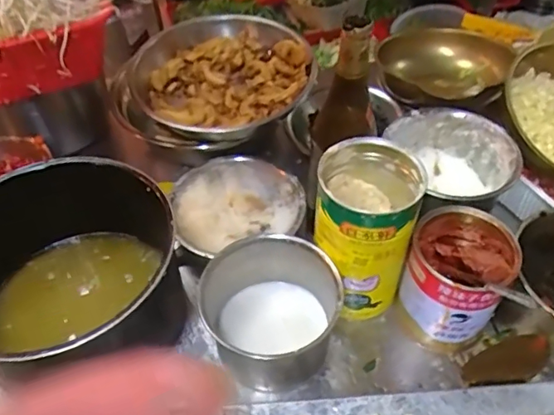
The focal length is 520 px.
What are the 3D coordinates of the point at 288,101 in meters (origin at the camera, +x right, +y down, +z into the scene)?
(0.015, -0.138, 0.675)

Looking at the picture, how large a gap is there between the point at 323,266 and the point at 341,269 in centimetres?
3.9

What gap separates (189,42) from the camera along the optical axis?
77.3cm

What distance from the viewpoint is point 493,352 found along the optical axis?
504 millimetres

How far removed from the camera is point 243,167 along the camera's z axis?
0.701 metres

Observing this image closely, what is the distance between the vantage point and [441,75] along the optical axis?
0.807 meters

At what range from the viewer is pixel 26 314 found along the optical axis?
0.590m

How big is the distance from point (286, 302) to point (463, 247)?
198 millimetres

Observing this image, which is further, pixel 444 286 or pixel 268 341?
pixel 268 341

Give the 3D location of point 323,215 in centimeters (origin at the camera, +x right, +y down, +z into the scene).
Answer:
(4.6, 0.8, 51.2)

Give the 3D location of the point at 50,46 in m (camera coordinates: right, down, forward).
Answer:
(-0.253, -0.180, 0.576)

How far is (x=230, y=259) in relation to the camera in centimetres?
55.2

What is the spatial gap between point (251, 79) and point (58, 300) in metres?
0.387

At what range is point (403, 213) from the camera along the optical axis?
0.461 m

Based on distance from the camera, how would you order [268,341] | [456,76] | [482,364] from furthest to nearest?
[456,76] > [268,341] > [482,364]

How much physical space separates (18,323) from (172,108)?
0.337 metres

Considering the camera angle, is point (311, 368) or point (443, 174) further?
point (443, 174)

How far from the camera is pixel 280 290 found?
0.582 m

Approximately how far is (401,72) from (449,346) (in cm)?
43.9

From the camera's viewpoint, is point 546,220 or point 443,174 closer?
point 546,220

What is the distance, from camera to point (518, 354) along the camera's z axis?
507 millimetres

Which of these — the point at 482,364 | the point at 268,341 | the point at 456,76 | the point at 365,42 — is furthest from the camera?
the point at 456,76

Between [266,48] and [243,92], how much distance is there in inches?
3.71
